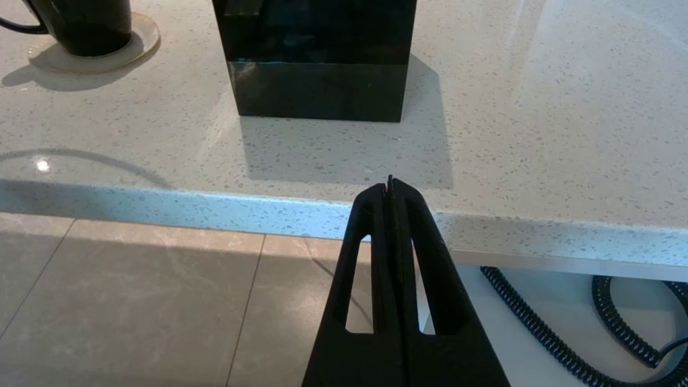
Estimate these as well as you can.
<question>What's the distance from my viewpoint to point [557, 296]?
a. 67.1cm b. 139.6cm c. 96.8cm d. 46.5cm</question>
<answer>a</answer>
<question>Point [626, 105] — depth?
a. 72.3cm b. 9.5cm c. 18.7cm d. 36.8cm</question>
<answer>d</answer>
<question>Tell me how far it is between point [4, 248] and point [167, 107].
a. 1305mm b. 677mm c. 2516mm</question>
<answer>a</answer>
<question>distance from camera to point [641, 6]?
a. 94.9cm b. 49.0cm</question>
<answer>b</answer>
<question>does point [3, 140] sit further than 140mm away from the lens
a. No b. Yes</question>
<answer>b</answer>
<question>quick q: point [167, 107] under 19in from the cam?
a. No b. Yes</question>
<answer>b</answer>
